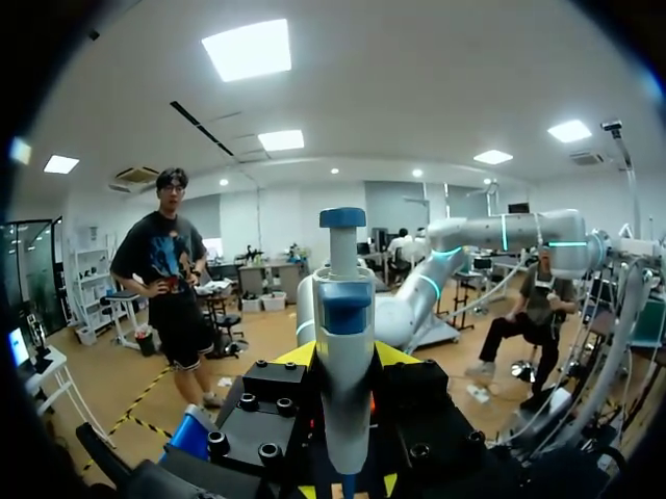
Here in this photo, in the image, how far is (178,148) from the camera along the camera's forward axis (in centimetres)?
207.4

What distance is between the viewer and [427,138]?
110.45 inches

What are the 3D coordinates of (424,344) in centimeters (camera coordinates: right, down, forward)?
(87.9, 92.3, 218.4)

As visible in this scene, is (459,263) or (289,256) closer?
(459,263)

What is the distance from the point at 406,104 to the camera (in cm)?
187.5

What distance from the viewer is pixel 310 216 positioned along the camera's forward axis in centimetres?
517.9

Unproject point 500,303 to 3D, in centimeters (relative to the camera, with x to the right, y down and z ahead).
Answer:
(271.2, 74.3, 309.0)

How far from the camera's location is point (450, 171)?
4.174 meters

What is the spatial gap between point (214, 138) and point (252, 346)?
2.682 metres

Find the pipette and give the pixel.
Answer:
(343,344)

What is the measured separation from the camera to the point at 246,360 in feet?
6.709

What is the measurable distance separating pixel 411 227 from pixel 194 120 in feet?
17.531

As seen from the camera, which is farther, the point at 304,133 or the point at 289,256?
the point at 289,256

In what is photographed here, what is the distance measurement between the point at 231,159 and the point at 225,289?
7.629ft

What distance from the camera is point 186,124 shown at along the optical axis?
5.308 ft

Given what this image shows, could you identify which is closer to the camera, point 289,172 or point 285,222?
point 289,172

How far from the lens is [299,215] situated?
16.844 ft

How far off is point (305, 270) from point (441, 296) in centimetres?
262.1
